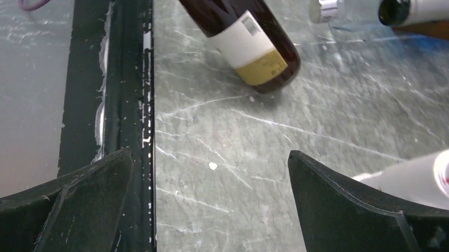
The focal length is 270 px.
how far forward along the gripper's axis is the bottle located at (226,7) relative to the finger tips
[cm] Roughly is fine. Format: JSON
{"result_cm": 18}
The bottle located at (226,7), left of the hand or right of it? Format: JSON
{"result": "right"}
